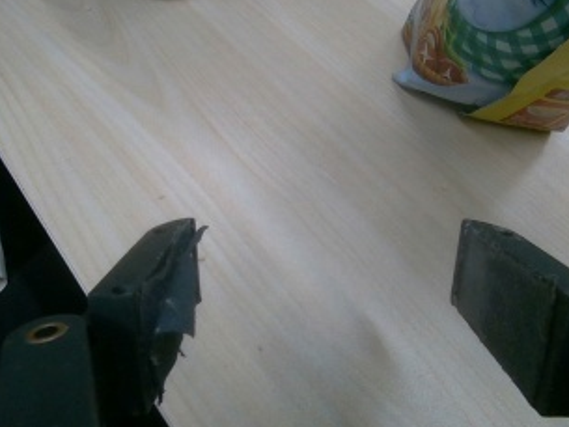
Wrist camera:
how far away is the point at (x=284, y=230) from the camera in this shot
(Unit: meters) About 0.150 m from the camera.
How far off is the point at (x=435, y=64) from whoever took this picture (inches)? It's roughly 6.3 in from the lens.
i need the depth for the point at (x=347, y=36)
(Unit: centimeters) 20.1 cm, roughly.
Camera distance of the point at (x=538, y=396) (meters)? 0.067 m from the camera.
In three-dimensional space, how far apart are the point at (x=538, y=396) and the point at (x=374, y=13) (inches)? My estimate is 7.8 in.
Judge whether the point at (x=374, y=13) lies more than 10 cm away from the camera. Yes.
